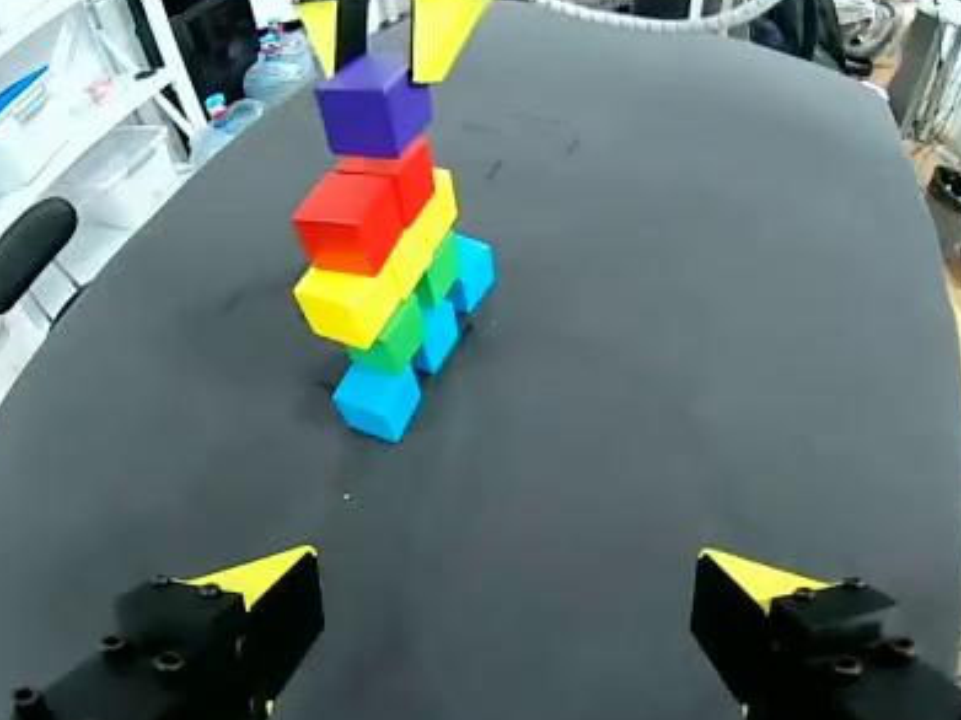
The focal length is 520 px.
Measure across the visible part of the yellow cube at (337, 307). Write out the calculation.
Actual span ≈ 4.0 cm
Edge pixels: (304, 310), (397, 304)
Span in pixels = √((397 - 304)² + (310 - 304)²) = 93 px
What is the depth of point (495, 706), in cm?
18.4
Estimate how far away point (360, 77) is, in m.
0.160
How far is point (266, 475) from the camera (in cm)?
24.8
